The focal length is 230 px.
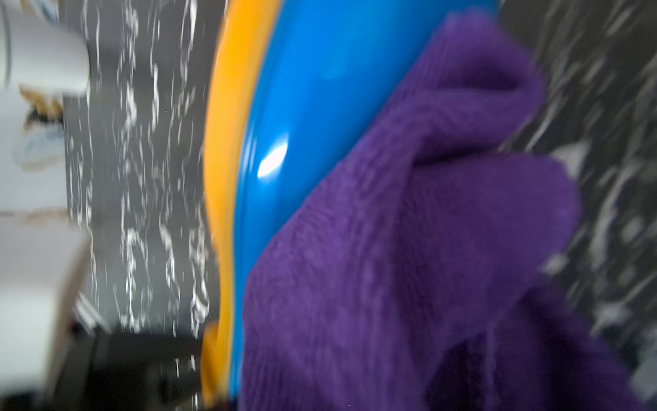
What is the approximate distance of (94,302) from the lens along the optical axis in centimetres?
36.4

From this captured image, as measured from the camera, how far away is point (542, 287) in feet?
0.302

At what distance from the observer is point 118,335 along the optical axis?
104 millimetres

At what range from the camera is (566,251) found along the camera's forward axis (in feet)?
0.291

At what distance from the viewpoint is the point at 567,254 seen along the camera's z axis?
0.089 meters

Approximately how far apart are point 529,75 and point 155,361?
0.655ft

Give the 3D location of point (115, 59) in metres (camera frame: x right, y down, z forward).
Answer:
(-0.235, -0.158, 0.264)

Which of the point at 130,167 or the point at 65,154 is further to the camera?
the point at 65,154

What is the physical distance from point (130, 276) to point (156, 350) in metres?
0.239

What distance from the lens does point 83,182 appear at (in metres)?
0.348

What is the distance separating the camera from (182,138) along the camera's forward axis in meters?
0.210

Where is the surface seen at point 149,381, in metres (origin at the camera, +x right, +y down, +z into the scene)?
(-0.086, 0.081, 0.115)

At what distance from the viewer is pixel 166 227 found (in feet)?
0.775

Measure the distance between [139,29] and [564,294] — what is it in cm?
37.2

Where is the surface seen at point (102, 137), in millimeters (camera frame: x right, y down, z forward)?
(-283, -84, 299)

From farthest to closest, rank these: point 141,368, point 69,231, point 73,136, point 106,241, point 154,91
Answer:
point 73,136
point 106,241
point 154,91
point 141,368
point 69,231

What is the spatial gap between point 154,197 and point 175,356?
0.592 ft

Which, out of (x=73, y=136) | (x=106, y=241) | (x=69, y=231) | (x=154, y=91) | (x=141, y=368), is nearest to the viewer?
(x=69, y=231)

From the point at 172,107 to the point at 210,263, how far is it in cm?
13.9

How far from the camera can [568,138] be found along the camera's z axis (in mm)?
86

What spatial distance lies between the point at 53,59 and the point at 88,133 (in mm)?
84

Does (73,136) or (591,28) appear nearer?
(591,28)

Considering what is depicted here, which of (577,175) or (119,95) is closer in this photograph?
(577,175)
